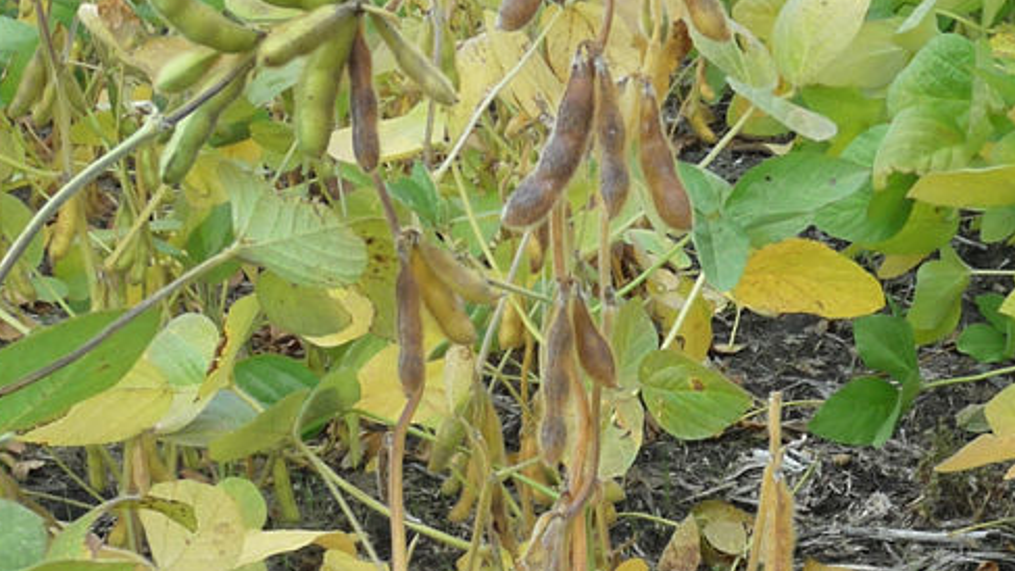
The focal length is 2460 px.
distance camera the brown soybean pod located at column 559, row 146
Reply in plain English.

0.570 m.

